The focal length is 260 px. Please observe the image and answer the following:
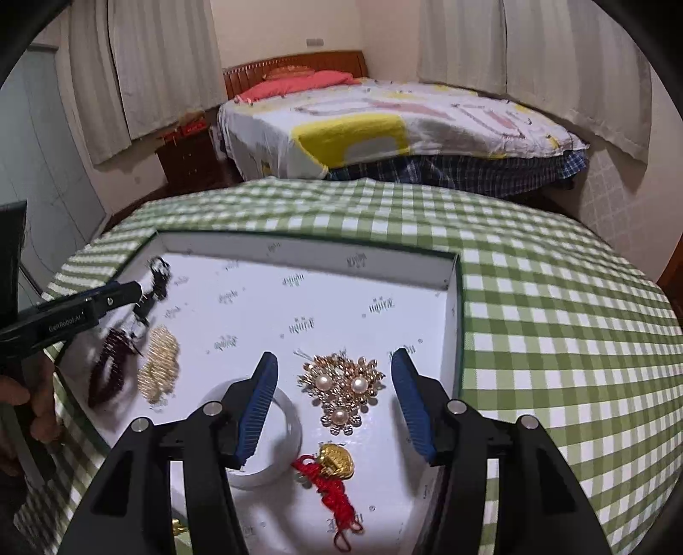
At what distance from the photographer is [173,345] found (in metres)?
0.176

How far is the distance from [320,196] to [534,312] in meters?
0.303

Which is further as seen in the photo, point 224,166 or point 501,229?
point 224,166

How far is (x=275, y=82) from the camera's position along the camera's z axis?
4.820 feet

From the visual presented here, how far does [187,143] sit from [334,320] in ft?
6.879

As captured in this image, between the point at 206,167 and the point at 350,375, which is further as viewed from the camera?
the point at 206,167

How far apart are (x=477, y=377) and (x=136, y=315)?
11.58 inches

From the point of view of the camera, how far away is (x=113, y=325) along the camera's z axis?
0.686 feet

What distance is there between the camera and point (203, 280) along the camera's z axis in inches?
9.27

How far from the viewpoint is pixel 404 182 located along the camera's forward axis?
46.7cm

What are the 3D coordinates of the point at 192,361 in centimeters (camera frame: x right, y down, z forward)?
(-10.7, 5.2, 17.4)

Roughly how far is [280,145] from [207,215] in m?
0.192

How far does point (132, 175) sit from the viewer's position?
1.699m

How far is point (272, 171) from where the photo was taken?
0.528 meters

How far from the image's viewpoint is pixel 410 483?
0.107m

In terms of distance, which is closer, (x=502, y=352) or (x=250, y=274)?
(x=502, y=352)

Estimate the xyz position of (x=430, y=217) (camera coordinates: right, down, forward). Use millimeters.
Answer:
(119, -92, 296)

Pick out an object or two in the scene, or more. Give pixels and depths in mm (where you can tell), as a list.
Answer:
- white bangle (282, 436)
- checked cloth (555, 320): 157 mm
- shallow white tray (299, 248): 215 mm
- dark red bead bracelet (109, 367)
